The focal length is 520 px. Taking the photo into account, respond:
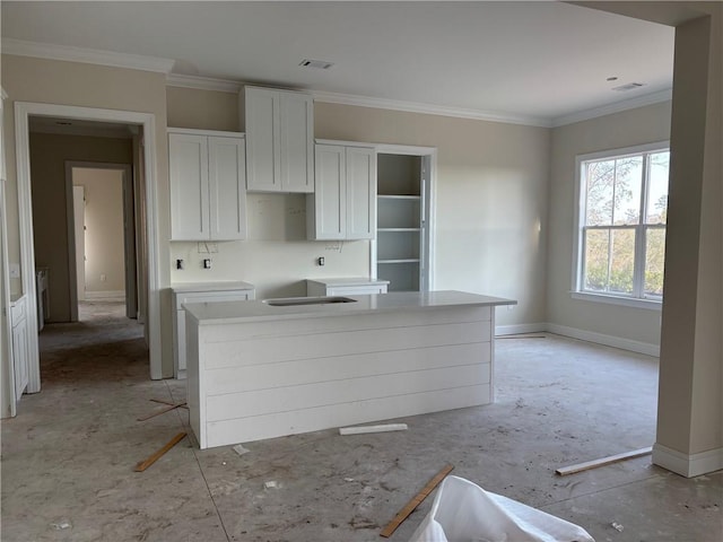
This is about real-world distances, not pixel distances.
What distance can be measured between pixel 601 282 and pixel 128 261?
21.5 feet

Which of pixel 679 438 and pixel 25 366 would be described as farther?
pixel 25 366

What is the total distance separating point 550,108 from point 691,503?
4864mm

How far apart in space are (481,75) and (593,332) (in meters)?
3.44

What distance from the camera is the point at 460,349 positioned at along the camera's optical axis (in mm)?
3914

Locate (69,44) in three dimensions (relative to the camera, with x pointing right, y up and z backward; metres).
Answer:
(-2.28, 1.77, -4.03)

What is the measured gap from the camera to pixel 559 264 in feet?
22.5

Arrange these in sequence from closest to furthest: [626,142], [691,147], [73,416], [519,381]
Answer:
[691,147]
[73,416]
[519,381]
[626,142]

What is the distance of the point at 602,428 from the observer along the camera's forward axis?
3.56 m

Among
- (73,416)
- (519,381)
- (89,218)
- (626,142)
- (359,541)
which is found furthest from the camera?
(89,218)

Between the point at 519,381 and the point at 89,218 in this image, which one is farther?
the point at 89,218

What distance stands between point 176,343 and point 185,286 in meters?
0.52

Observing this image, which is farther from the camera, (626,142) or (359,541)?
(626,142)

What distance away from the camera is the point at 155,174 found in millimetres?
4566

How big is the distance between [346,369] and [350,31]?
8.04ft

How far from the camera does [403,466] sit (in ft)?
9.68

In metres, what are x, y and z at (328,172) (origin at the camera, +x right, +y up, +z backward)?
(-0.34, 1.02, -5.32)

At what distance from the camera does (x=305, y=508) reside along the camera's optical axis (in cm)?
250

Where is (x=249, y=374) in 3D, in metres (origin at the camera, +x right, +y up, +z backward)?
(-0.71, -0.65, -3.27)

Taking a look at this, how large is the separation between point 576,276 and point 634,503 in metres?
4.39

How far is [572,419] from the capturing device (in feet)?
12.2

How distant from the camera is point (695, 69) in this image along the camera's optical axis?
108 inches

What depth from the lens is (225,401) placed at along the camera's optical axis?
10.6ft
